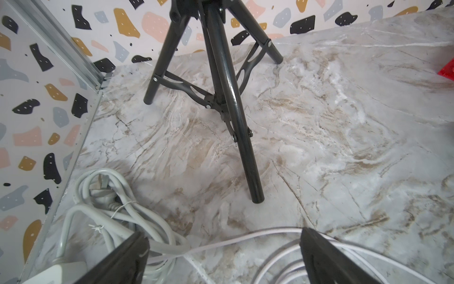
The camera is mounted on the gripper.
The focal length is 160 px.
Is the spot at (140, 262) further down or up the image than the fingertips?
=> In the image, the spot at (140, 262) appears further down.
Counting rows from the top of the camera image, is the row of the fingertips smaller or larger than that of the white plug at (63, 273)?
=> The row number is smaller for the fingertips.
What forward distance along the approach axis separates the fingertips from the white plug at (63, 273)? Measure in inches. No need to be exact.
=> Roughly 1 inch.
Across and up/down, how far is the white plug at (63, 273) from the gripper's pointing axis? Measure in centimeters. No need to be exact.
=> It's 16 centimeters to the left and 9 centimeters down in the gripper's frame.
